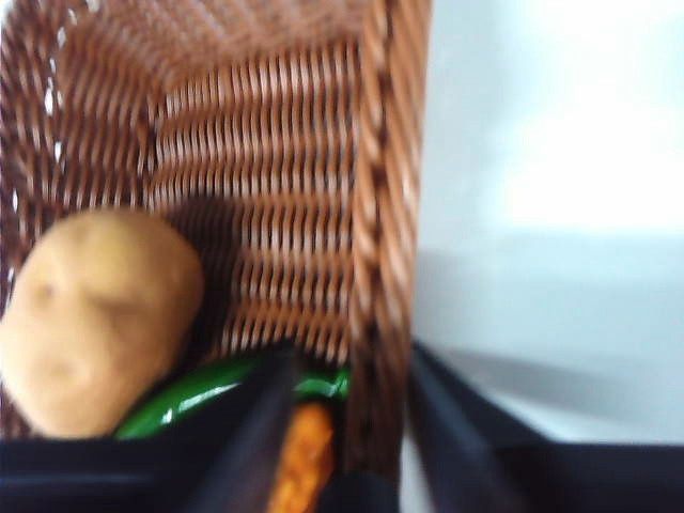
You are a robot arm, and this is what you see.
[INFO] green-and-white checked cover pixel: green-and-white checked cover not found
[INFO] orange corn in view: yes
[INFO] pixel of the tan potato: column 97, row 322
